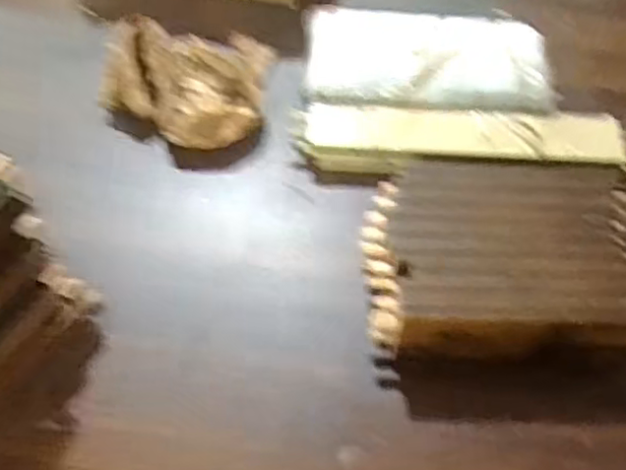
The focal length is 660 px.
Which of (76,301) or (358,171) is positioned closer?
(76,301)

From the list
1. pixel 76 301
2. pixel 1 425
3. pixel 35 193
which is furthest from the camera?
pixel 35 193

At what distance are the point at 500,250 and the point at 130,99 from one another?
0.35 metres

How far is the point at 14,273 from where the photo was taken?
415 millimetres

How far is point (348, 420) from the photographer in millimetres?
474

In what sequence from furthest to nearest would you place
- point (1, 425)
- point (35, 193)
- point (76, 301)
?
point (35, 193) > point (76, 301) > point (1, 425)

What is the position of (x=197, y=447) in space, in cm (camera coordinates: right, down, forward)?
(-8.0, 14.8, 46.7)

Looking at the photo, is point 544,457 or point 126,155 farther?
point 126,155

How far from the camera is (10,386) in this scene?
17.88 inches

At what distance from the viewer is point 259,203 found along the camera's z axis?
58.6 centimetres

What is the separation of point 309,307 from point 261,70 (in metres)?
0.25

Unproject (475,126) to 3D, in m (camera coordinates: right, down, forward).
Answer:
(0.146, -0.097, 0.578)

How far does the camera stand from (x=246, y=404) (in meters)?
0.48

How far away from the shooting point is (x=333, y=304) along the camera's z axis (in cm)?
52.9

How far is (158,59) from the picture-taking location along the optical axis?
59.4cm

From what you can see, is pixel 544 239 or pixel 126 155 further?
pixel 126 155

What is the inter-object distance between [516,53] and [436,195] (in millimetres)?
172

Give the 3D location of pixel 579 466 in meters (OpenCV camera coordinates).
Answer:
(0.188, 0.163, 0.454)

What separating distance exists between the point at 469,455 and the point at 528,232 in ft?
0.58

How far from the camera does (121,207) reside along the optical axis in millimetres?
587

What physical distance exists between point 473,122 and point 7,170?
1.222ft

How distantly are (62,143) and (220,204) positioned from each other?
15.7 cm

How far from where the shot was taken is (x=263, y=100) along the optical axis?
625 mm
